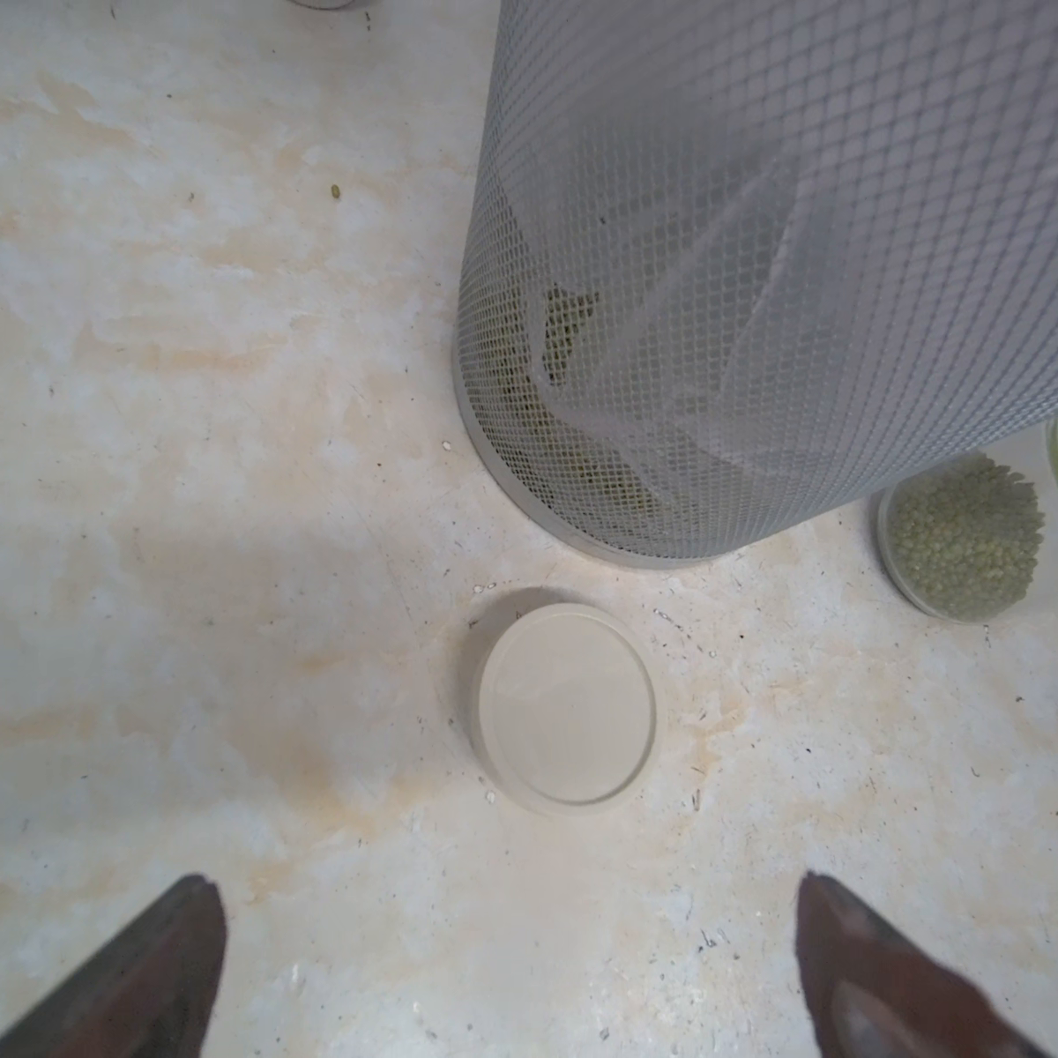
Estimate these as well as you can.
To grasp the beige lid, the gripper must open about 0.078 m.
